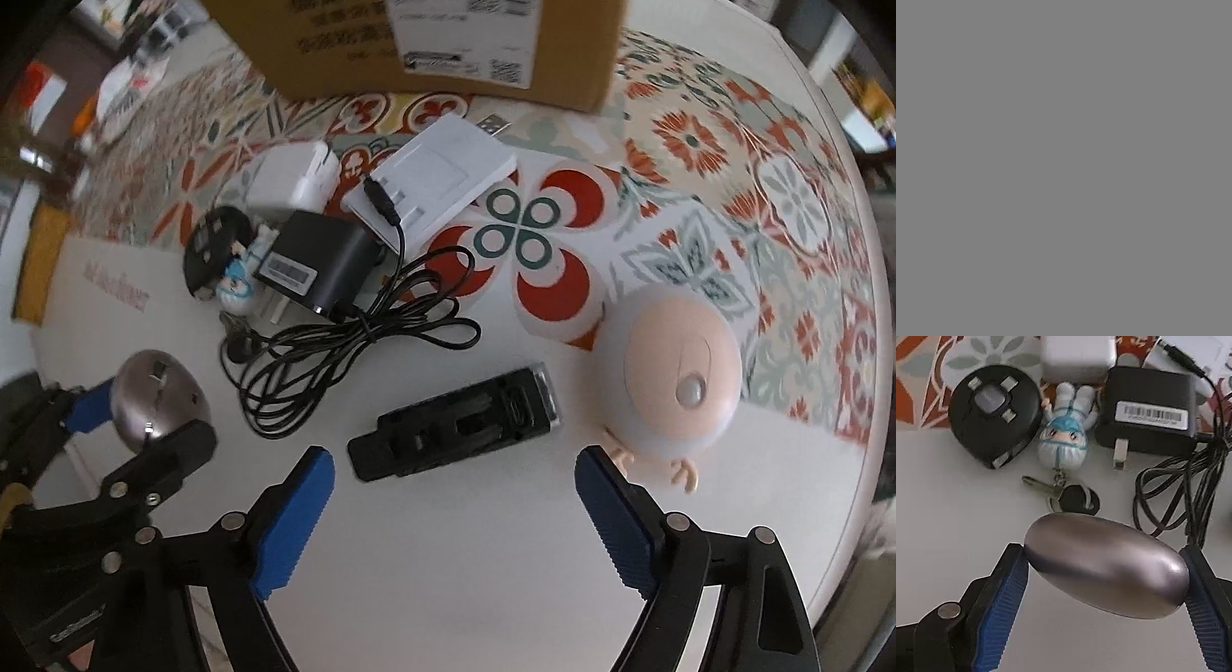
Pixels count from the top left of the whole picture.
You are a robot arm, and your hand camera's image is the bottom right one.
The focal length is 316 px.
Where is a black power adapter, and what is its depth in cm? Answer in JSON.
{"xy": [1150, 415], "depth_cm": 16.0}
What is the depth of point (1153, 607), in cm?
9.3
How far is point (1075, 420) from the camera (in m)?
0.162
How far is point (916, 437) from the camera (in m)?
0.174
